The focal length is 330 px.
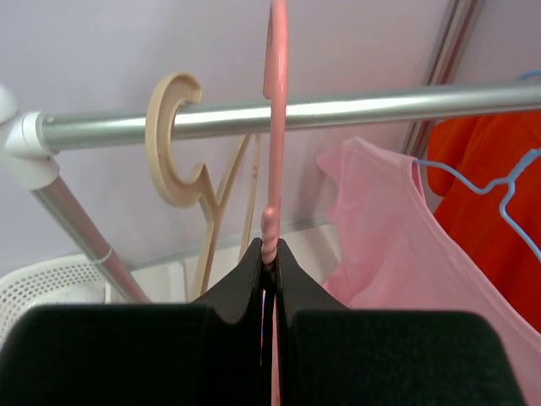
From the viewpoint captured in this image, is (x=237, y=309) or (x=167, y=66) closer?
(x=237, y=309)

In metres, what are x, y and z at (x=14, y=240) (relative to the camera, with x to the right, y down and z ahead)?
(-0.446, 0.061, 0.562)

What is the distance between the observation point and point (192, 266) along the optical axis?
2.281 ft

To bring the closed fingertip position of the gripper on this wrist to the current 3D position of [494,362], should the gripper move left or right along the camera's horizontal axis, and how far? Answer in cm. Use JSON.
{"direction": "right", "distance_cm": 2.2}

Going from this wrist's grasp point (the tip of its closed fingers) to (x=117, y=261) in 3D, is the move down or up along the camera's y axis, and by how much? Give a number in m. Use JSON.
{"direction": "down", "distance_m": 0.035}

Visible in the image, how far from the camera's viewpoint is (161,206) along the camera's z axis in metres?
0.596

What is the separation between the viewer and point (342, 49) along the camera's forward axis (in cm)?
46.1

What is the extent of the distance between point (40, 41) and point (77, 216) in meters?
0.244

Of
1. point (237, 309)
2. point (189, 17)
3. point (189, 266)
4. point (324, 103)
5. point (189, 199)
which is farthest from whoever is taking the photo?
point (189, 266)

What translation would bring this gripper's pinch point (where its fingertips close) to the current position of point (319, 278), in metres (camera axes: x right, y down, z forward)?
(0.093, 0.132, 0.520)

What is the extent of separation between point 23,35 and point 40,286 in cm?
49.3

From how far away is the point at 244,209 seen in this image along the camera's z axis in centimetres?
67.0

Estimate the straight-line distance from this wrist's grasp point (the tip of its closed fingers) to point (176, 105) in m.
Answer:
0.093

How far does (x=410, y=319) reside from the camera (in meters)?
0.034

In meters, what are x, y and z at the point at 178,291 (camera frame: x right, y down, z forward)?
(-0.188, 0.170, 0.650)

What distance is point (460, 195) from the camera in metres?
0.483

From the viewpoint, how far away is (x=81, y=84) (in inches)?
15.64

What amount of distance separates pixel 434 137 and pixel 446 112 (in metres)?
0.401

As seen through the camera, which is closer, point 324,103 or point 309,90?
point 324,103

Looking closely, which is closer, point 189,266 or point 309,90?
point 309,90

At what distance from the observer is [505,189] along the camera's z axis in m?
0.389

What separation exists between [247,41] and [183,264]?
45.8cm

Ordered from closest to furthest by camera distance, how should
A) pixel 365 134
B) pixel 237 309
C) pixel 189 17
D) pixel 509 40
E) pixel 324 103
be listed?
pixel 237 309 → pixel 324 103 → pixel 189 17 → pixel 509 40 → pixel 365 134

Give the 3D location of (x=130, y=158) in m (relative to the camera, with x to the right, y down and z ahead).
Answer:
(-0.218, -0.071, 0.499)

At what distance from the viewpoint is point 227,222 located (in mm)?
684

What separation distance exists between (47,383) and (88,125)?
176 millimetres

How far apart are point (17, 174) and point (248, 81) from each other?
1.084 ft
